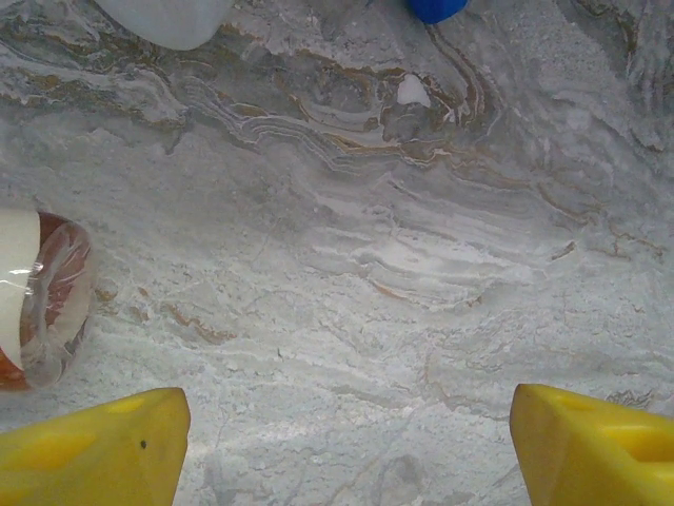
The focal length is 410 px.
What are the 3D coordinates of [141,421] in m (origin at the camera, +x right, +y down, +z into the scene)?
(-0.036, 0.030, 0.074)

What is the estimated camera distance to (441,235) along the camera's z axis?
239mm

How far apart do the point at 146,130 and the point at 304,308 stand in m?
0.109

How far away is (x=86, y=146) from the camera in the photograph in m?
0.172

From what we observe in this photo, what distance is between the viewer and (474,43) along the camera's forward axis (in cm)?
24.8

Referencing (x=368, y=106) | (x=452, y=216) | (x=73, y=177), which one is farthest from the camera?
(x=452, y=216)

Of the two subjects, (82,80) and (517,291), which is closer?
(82,80)

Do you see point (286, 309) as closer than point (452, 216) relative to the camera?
Yes

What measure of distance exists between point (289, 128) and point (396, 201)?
70 millimetres

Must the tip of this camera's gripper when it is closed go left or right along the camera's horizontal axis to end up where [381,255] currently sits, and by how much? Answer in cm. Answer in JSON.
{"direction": "right", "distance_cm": 2.0}

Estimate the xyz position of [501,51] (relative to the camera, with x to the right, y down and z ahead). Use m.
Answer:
(0.100, -0.127, 0.257)

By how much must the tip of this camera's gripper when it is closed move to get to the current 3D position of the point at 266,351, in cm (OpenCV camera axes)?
(-3.8, 1.3, 10.8)

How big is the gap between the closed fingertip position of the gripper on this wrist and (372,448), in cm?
14.9

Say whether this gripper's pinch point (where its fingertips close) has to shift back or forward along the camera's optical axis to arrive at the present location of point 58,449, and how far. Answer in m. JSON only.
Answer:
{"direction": "back", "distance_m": 0.023}

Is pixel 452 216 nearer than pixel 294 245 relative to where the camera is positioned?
No

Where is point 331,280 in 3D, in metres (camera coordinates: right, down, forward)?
(-0.006, 0.014, 0.214)

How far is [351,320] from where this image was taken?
0.218 meters

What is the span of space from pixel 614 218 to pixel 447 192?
0.483 ft

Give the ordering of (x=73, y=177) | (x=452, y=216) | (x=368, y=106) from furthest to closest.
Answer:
(x=452, y=216) > (x=368, y=106) > (x=73, y=177)

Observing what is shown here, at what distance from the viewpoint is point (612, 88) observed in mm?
296

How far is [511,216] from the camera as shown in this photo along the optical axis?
0.851ft

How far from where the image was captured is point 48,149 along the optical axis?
167mm

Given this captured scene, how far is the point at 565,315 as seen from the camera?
277mm

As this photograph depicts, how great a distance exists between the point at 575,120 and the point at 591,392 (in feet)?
0.622

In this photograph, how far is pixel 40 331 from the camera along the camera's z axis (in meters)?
0.117

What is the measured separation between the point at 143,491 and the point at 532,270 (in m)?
0.252

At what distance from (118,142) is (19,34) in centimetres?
5.3
